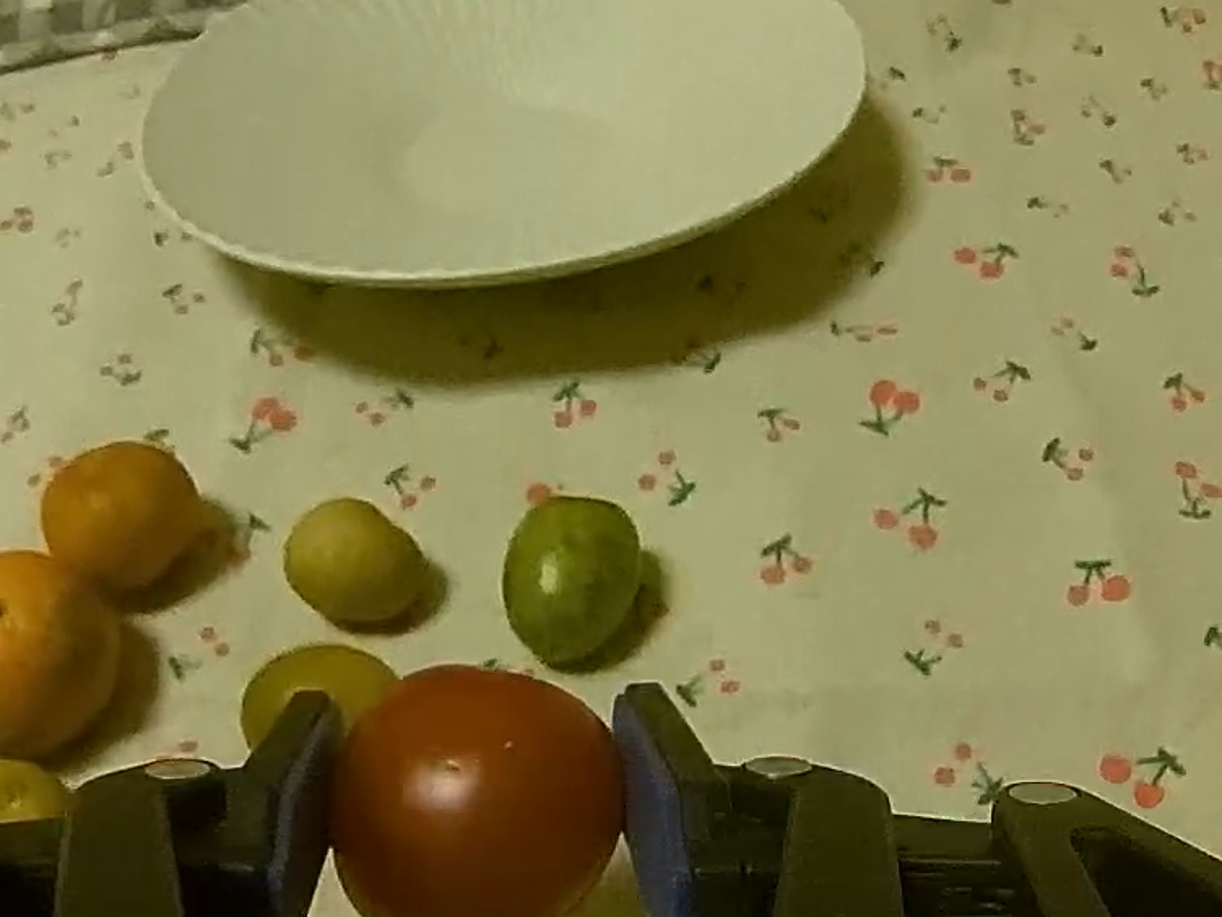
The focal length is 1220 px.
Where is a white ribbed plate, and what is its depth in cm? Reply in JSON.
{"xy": [319, 212], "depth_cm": 33.8}
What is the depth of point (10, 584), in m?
0.229
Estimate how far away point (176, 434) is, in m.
0.304
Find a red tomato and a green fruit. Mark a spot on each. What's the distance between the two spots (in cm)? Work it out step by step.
Red tomato: pixel (476, 805), depth ≈ 11.7 cm
Green fruit: pixel (571, 578), depth ≈ 23.1 cm
Difference across the image ≈ 1.9 cm
Depth difference = 23.1 - 11.7 = 11.4 cm
Distance = sqrt(difference across the image^2 + depth difference^2) = sqrt(1.9^2 + 11.4^2) = 11.6 cm
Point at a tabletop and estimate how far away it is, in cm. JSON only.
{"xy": [1213, 342], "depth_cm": 27.5}
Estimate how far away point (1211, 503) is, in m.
0.241
